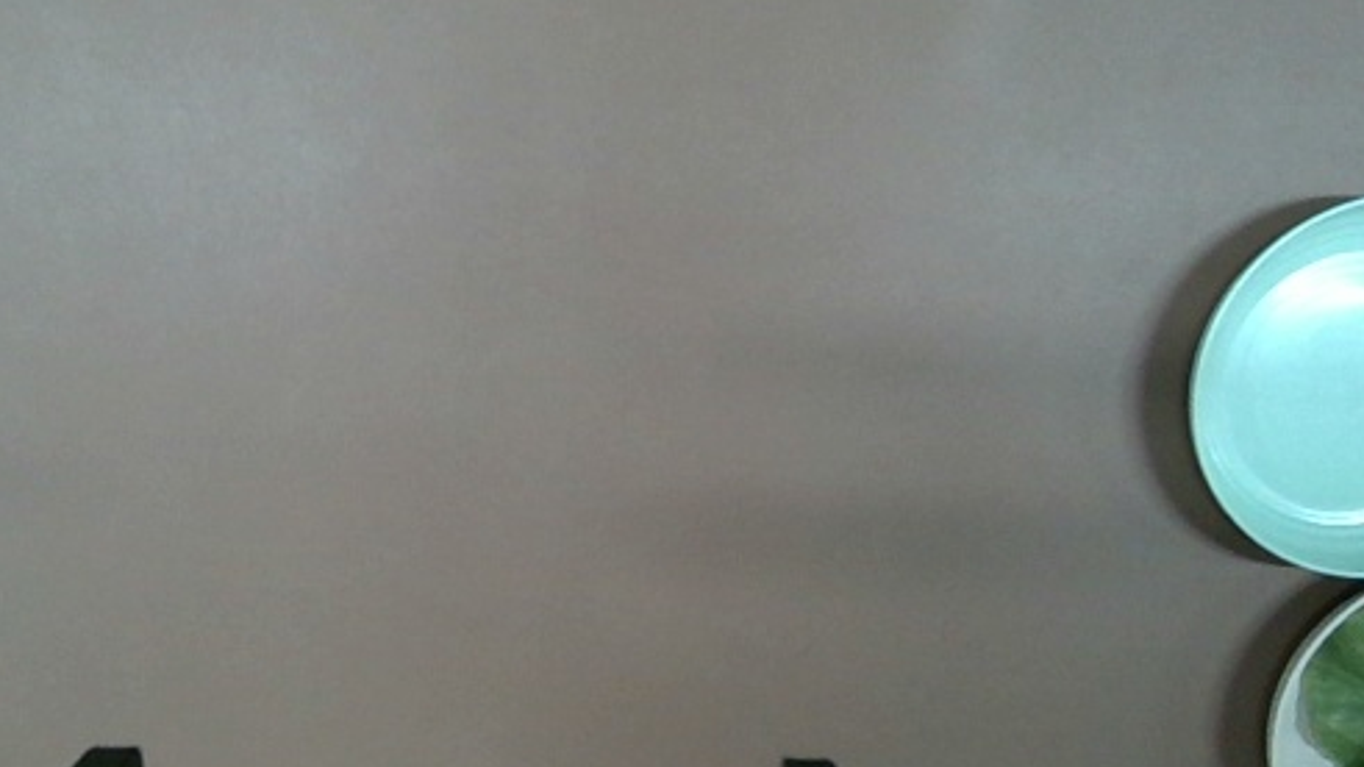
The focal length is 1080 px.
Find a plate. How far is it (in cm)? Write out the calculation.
Pixel: (1304, 362)
Opposite edges: (1300, 226), (1300, 565)
Apparent size = 565 - 226 = 339 px
Actual size ≈ 17.5 cm
Depth = focal length × actual size / apparent size = 1080 × 17.5 / 339 = 55.8 cm
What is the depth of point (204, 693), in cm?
59.9
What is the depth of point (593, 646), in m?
0.591
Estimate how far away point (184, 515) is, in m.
0.584
